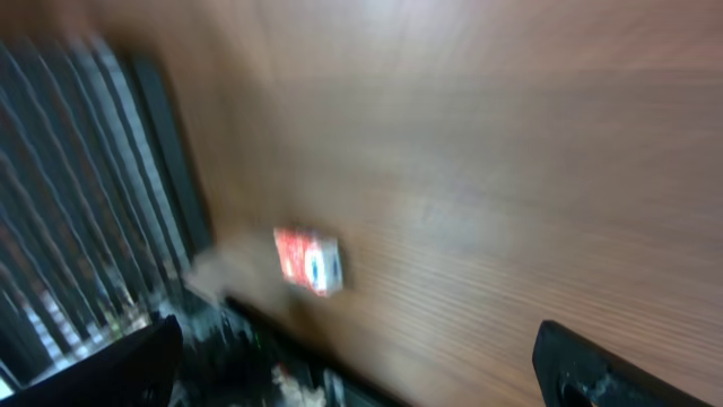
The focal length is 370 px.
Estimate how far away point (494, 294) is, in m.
0.275
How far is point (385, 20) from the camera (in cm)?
24.3
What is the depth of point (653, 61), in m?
0.167
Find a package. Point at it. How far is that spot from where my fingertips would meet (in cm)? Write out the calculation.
Where the fingertips would meet: at (357, 337), depth ≈ 9.5 cm
Package: at (307, 249), depth ≈ 37.2 cm
Ahead = object depth - fingertip depth = 37.2 - 9.5 = 27.7 cm
Right of the fingertips ≈ -5.1 cm
Down from the fingertips ≈ 1.3 cm
Straight-line distance = √(ahead² + right² + down²) = √(27.7² + (-5.1)² + 1.3²) = 28.2 cm
